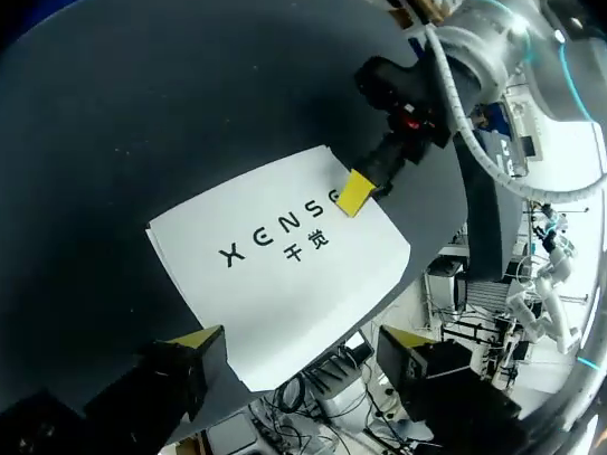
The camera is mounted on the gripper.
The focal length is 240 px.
> For this image, determine the depth of the spot at (373, 382). In inches, please.
54.9
> Is the spot at (217, 182) at less than 7in from the camera?
no
> Need depth of the spot at (267, 321) from the camera. In inches, please.
5.8
> Less than 30in between the lens and the spot at (411, 220)?
yes
> Which would the camera see as farther away: the spot at (373, 328) or the spot at (125, 111)?
spot at (373, 328)
> what is distance between the spot at (373, 382) and the spot at (267, 321)
In inches, please.
68.1
> Say how far the spot at (125, 111) is from the spot at (373, 328). In inches, please.
61.4
> How far from the camera would you say the spot at (388, 198) is? In inches, please.
14.1
